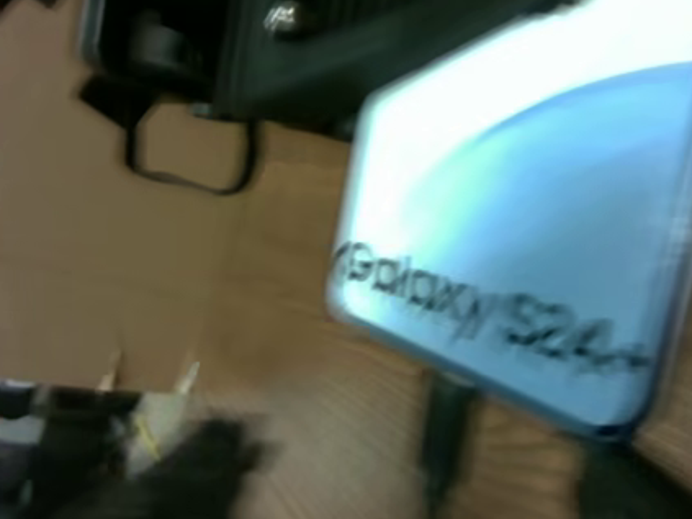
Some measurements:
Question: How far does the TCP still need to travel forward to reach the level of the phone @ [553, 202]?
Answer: 9 mm

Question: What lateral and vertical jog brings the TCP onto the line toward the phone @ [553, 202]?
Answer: right by 22 mm, then up by 42 mm

